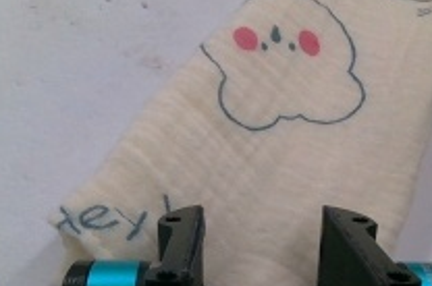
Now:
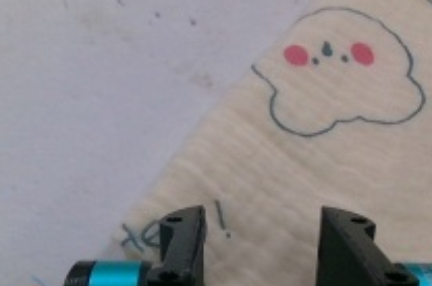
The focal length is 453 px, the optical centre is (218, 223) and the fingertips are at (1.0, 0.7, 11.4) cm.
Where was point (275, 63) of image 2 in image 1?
[225, 45]
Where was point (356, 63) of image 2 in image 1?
[302, 52]
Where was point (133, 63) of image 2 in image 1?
[81, 47]
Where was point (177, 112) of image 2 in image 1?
[124, 96]
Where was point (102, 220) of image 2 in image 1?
[42, 206]
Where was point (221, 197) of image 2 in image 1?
[169, 192]
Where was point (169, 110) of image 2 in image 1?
[116, 94]
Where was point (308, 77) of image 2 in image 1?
[256, 64]
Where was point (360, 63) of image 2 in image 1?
[306, 53]
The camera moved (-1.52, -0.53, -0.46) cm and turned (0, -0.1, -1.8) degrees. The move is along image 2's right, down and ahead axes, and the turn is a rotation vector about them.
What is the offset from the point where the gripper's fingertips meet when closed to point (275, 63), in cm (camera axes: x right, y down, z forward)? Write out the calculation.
Same point in image 1: (225, 45)
Lens distortion: small
With the camera's turn undone = (225, 45) rotated by (0, 0.1, 1.8) degrees = (231, 45)
Shift in x = 231 - 275 = -44 px
Pixels from centre = 231 - 218 = 13 px
Depth = (focal length × move right - pixels from centre × move ahead) / shift = (453 × (-1.52) - 13 × (-0.46)) / (-44) = (-688.56 - (-5.98)) / (-44) = -682.58 / (-44) = 15.5 cm
Right of the camera = (x - centre x) × depth / focal length = (275 - 218) × 15.5 / 453 = 2.0 cm
Down from the camera = (y - centre y) × depth / focal length = (63 - 223) × 15.5 / 453 = -5.5 cm
From the fingertips = (right, down, depth) - fingertips = (2.0, -5.5, 15.5) - (1.0, 0.7, 11.4) = (1.0, -6.2, 4.1) cm
Between the fingers? no
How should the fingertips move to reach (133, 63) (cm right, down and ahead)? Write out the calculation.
Same point in image 1: (81, 47)
Lens distortion: small
With the camera's turn undone = (81, 47) rotated by (0, 0.1, 1.8) degrees = (87, 43)
Shift in x = 87 - 133 = -46 px
Pixels from centre = 87 - 218 = -131 px
Depth = (focal length × move right - pixels from centre × move ahead) / shift = (453 × (-1.52) - (-131) × (-0.46)) / (-46) = (-688.56 - 60.26) / (-46) = -748.82 / (-46) = 16.3 cm
Right of the camera = (x - centre x) × depth / focal length = (133 - 218) × 16.3 / 453 = -3.1 cm
Down from the camera = (y - centre y) × depth / focal length = (63 - 223) × 16.3 / 453 = -5.8 cm
From the fingertips = (right, down, depth) - fingertips = (-3.1, -5.8, 16.3) - (1.0, 0.7, 11.4) = (-4.1, -6.5, 4.9) cm
Between the fingers? no
